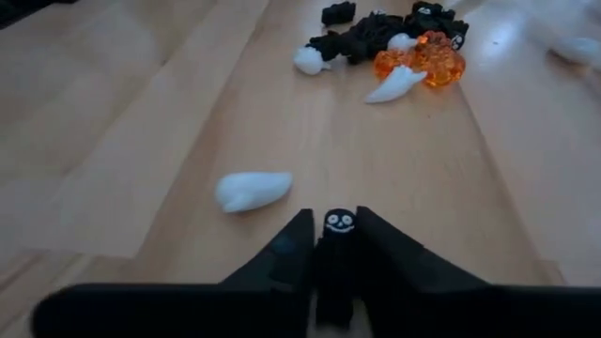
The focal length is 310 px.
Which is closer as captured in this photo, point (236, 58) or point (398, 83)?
point (398, 83)

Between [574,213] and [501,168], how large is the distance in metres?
0.029

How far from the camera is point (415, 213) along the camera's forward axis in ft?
0.370

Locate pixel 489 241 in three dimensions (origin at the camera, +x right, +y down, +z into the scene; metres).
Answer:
(0.065, 0.025, 0.105)

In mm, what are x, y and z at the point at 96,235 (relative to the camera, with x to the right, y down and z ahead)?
(-72, 23, 105)

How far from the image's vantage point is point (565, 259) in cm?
10.1

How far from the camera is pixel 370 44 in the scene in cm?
18.5

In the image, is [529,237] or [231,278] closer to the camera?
[231,278]

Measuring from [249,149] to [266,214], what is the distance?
0.116ft

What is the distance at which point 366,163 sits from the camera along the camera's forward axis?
13.0 cm

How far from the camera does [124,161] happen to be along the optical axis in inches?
5.06

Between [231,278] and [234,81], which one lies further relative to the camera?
[234,81]

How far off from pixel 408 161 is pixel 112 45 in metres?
0.201

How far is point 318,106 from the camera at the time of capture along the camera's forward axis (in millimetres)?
157

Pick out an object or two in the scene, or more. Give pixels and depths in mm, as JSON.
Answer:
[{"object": "little black toy", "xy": [339, 225], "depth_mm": 94}, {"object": "white toy", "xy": [251, 191], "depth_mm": 114}]

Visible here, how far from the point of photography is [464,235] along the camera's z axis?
0.107 m

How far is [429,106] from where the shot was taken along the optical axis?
0.158m

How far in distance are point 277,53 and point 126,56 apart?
0.095 m
